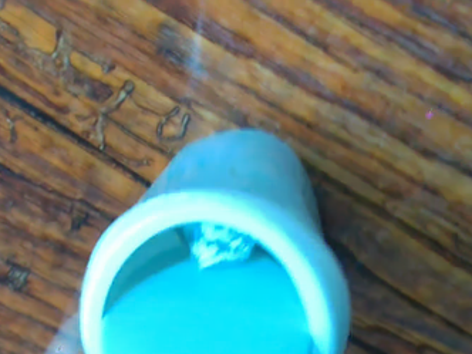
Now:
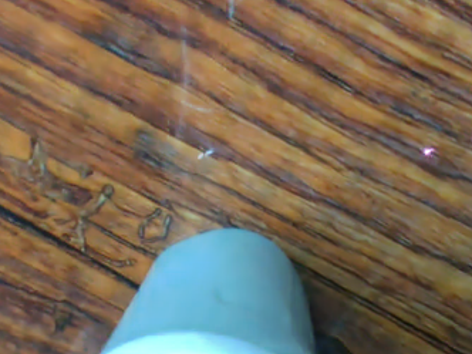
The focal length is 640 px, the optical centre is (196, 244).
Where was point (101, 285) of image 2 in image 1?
[118, 184]
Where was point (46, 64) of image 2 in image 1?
out of view
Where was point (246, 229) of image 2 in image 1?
[262, 130]
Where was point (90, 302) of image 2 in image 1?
[106, 201]
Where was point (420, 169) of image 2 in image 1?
[434, 72]
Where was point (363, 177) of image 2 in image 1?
[379, 78]
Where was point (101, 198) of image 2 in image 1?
[122, 94]
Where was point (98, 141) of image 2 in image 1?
[122, 35]
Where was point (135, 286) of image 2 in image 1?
[149, 184]
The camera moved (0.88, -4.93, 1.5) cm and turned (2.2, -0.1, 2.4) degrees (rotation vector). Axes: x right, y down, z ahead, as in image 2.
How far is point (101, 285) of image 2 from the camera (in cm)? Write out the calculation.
Same point in image 1: (118, 184)
Lens distortion: small
With the camera's turn undone = (118, 184) rotated by (-2.2, 0.1, -2.4) degrees = (117, 212)
Parallax in y = 212 - 285 = -73 px
Pixels from centre = 212 - 244 = -32 px
Depth = (focal length * move down - pixels from centre * move ahead) / parallax = (640 * (-4.93) - (-32) * 1.5) / (-73) = (-3155.2 - (-48)) / (-73) = -3107.2 / (-73) = 42.6 cm
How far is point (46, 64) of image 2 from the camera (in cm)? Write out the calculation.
Same point in image 1: out of view, so can't triangulate
Depth: about 36.0 cm
